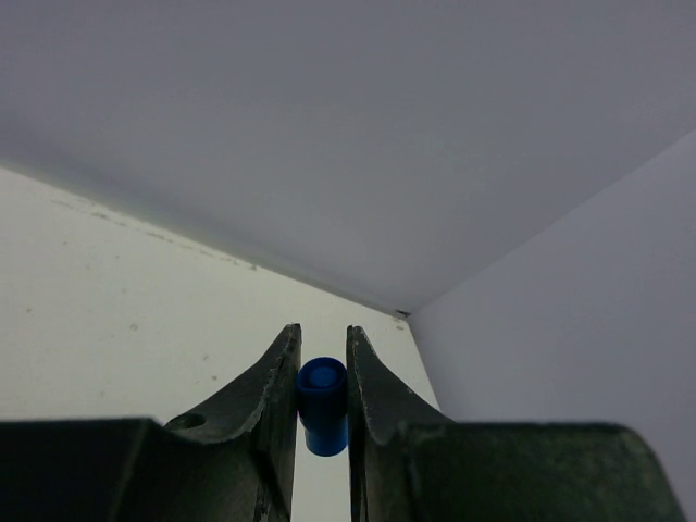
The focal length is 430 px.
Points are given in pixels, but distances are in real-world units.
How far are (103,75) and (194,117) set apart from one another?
10.0 cm

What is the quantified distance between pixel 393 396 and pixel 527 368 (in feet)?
2.778

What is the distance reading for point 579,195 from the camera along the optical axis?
834 mm

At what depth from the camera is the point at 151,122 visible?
0.501m

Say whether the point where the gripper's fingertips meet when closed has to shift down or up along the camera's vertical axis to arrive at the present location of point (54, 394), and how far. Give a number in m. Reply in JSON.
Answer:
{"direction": "down", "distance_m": 0.089}

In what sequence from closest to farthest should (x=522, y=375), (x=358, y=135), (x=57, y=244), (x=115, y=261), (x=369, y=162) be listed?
(x=57, y=244), (x=115, y=261), (x=358, y=135), (x=369, y=162), (x=522, y=375)

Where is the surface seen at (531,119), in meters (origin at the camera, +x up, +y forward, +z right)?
(0.222, 0.643, 0.269)

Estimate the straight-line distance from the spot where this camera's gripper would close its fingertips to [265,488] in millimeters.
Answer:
70

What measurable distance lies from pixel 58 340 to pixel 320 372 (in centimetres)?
37.9

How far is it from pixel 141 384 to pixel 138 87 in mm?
321

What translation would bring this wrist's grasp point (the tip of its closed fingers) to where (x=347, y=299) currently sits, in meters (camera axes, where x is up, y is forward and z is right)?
(-0.048, 0.722, -0.007)

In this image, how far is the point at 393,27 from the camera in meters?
0.483

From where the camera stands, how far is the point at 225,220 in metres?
0.654

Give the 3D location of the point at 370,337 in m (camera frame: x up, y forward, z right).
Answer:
(-0.143, 0.831, 0.030)

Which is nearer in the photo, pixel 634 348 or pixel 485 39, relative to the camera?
pixel 485 39

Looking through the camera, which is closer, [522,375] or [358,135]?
[358,135]

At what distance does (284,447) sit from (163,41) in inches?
18.41

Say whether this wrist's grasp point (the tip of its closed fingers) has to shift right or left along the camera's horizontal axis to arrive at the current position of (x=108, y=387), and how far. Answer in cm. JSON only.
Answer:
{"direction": "left", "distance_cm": 22.8}

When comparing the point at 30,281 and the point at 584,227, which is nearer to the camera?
the point at 30,281

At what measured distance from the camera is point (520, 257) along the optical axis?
927 mm

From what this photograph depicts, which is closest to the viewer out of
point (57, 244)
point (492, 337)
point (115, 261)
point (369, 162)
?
point (57, 244)

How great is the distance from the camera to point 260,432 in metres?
0.075

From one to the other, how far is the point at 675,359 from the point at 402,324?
508mm

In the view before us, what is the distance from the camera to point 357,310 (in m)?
0.854

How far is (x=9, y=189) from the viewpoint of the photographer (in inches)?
17.39

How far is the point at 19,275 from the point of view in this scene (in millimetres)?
399

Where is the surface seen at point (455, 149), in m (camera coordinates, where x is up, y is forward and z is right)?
(0.178, 0.657, 0.156)
